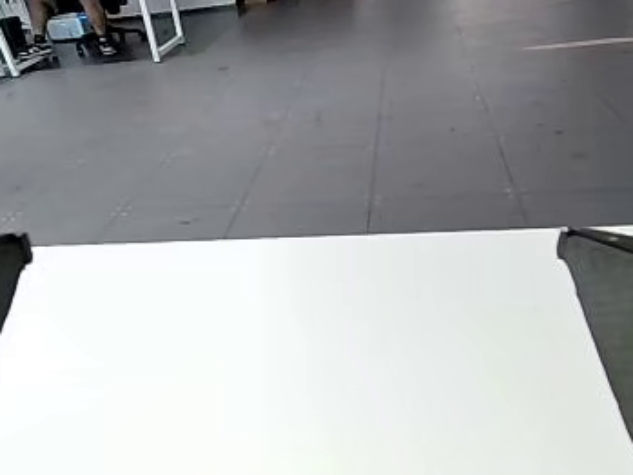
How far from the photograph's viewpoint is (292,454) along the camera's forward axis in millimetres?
305

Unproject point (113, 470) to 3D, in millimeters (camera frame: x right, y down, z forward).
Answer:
(-115, 133, 317)

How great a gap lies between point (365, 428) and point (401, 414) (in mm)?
23

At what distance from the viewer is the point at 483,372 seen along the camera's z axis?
0.334 metres

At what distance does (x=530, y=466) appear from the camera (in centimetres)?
27.5

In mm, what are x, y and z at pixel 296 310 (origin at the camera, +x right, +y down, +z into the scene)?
(-15, 55, 413)

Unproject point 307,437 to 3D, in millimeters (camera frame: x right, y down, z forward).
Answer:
(-5, 115, 314)

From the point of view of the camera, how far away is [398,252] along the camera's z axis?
1.484 ft

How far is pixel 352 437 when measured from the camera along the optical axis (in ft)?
1.012

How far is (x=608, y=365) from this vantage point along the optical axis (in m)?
0.084

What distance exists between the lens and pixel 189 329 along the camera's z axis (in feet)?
1.359

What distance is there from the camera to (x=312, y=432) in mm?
317

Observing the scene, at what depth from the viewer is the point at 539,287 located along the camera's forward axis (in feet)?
1.280

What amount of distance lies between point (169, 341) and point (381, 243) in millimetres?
188
